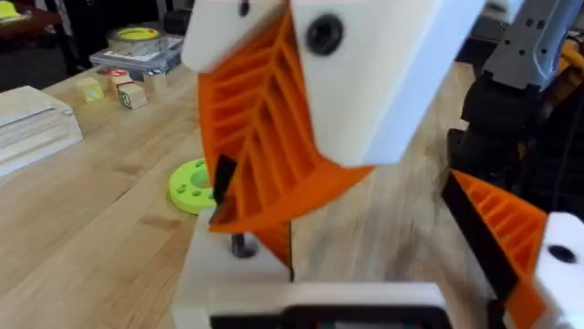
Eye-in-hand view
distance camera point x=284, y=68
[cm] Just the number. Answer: 11.6
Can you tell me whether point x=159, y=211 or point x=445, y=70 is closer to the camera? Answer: point x=445, y=70
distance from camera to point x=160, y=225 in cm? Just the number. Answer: 36.4
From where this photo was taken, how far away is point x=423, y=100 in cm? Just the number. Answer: 9.5
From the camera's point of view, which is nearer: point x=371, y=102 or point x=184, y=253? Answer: point x=371, y=102
